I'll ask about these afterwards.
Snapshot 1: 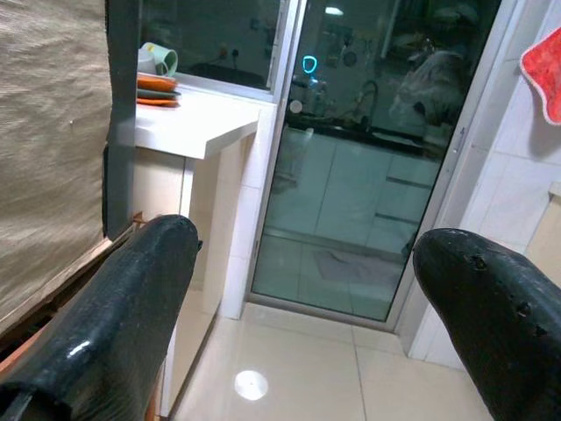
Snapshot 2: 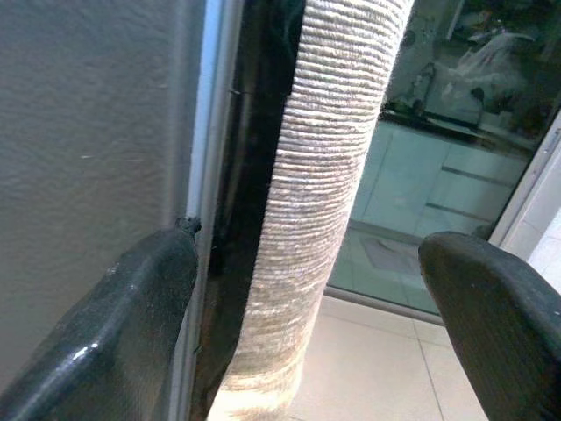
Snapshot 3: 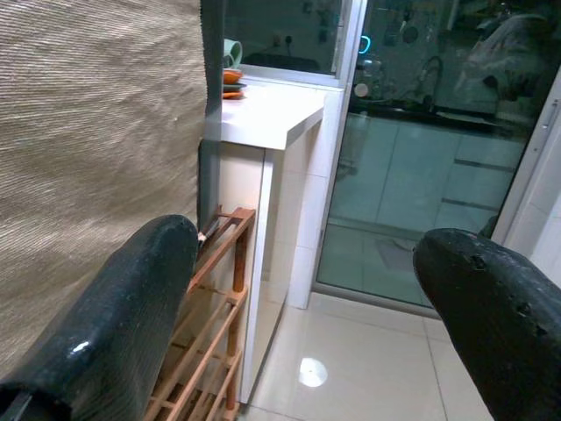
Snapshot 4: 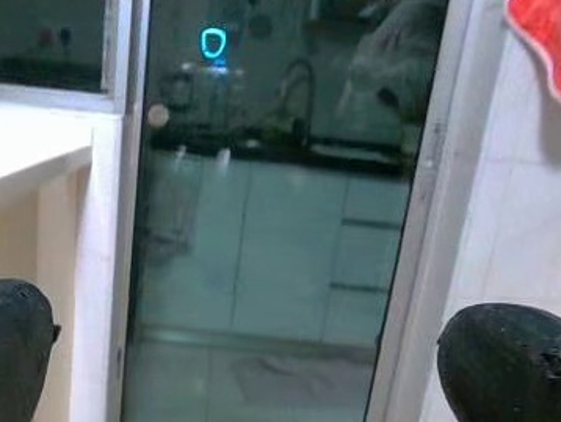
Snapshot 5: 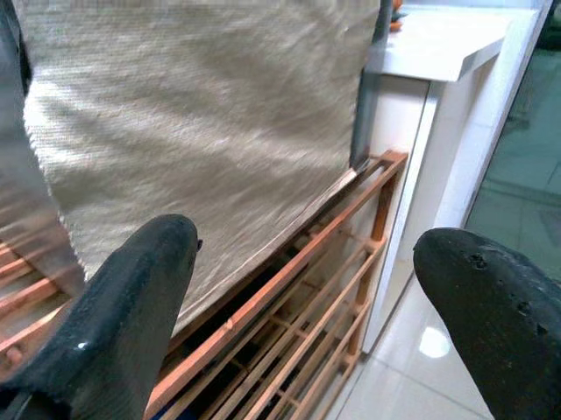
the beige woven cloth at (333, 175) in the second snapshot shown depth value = 98 mm
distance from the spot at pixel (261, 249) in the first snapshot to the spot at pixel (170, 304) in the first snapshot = 1266 mm
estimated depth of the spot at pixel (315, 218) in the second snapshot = 102 mm
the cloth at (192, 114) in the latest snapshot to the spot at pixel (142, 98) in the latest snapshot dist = 33 mm
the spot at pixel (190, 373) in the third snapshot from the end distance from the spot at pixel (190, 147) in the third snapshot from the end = 409 mm
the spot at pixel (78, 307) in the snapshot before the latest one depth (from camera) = 1186 mm
